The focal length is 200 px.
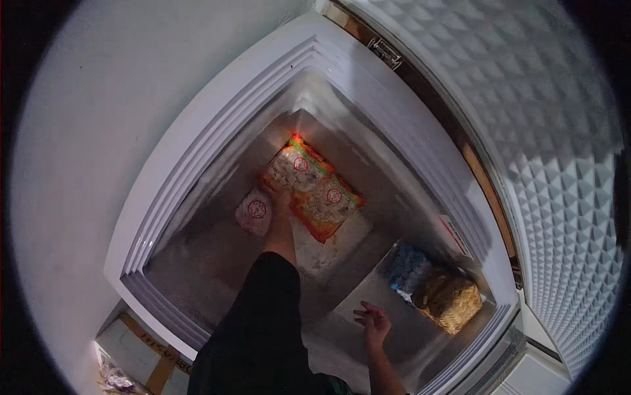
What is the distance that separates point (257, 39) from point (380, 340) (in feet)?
1.908

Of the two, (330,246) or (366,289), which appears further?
(330,246)

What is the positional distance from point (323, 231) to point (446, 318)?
49.8cm

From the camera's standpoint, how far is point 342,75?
0.230 meters

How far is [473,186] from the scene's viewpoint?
248 mm

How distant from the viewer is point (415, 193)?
0.331 m

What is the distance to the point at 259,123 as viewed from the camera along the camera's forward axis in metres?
0.281

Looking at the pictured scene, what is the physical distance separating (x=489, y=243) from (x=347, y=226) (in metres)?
0.687

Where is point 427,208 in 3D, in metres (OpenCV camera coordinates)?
(0.197, 0.013, 0.333)

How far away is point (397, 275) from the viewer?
0.650m

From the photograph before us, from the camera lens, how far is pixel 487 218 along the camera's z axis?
260 mm

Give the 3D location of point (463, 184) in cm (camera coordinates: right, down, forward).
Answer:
(21.5, -2.5, 24.7)

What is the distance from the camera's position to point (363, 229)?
3.072 ft

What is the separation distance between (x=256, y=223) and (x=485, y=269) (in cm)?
78.7

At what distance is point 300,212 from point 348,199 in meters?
0.174

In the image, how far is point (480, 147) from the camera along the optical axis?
18.5 centimetres

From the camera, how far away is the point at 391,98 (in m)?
0.223

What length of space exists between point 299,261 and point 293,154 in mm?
551

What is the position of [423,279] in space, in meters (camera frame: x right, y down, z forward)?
(0.329, 0.249, 0.547)
